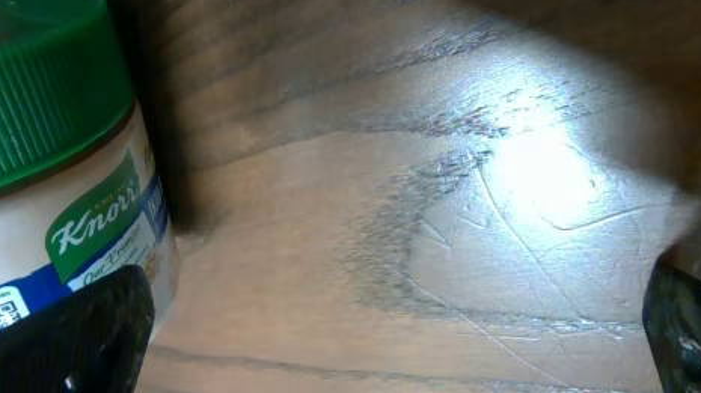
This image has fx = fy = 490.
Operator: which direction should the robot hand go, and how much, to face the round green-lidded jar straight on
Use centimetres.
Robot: 6.1 cm to the left, 2.4 cm up
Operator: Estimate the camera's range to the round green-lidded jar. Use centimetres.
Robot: Approx. 8.5 cm
